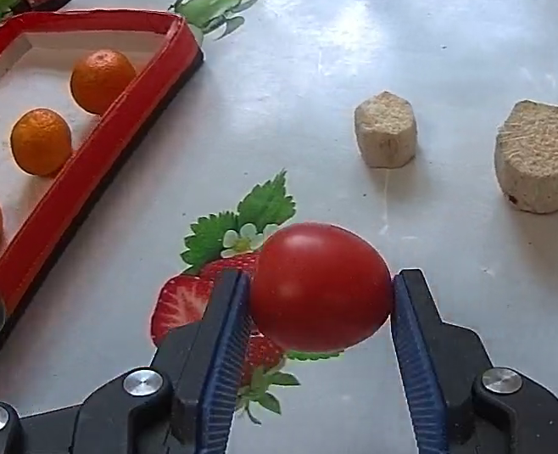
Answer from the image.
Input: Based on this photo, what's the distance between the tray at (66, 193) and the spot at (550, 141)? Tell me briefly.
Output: About 19.3 cm apart.
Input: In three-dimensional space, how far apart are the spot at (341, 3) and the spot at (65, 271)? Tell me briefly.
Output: Somewhere around 20.2 cm.
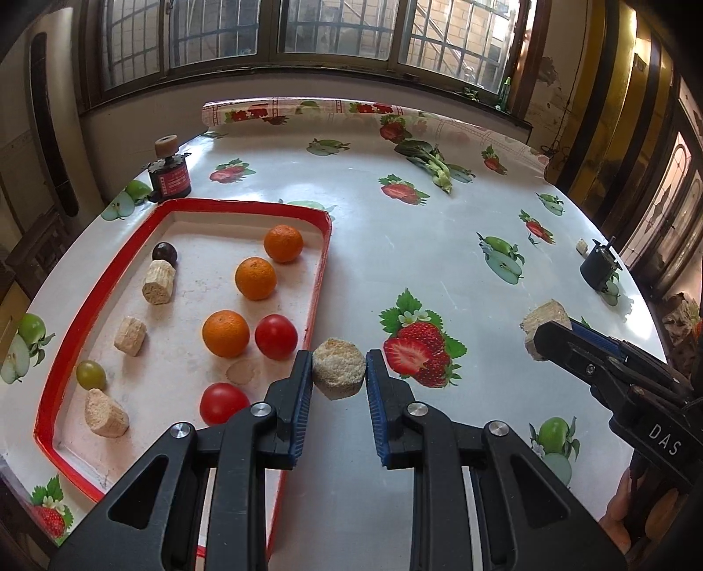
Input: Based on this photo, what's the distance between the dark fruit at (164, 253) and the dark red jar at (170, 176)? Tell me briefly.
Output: About 14.8 cm apart.
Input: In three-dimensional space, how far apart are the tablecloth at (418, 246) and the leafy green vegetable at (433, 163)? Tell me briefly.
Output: Somewhere around 24.1 cm.
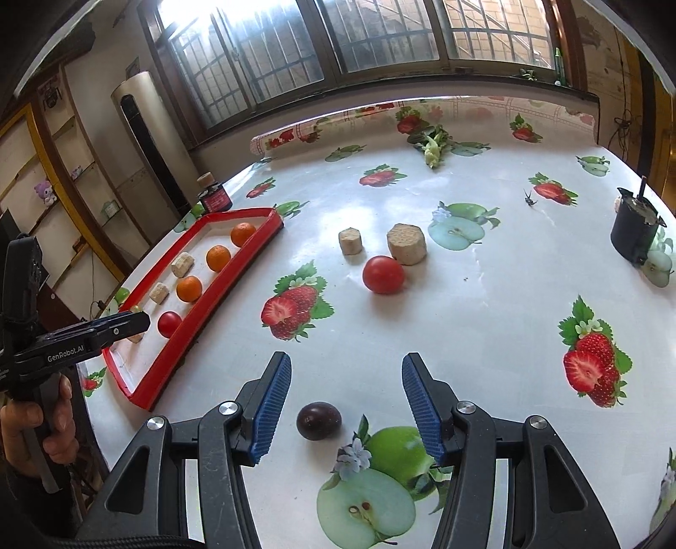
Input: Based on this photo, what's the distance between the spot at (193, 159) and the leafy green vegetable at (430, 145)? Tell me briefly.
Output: About 225.2 cm apart.
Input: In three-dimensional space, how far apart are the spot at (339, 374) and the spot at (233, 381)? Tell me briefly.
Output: Somewhere around 9.5 cm.
